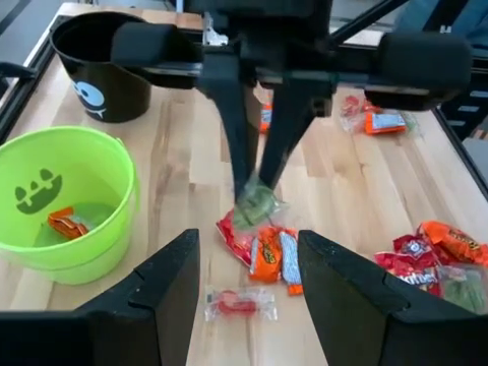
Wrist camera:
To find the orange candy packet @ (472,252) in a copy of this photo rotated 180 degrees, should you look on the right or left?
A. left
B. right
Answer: A.
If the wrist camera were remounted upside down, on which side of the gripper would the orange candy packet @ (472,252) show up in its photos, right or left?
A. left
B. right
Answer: A.
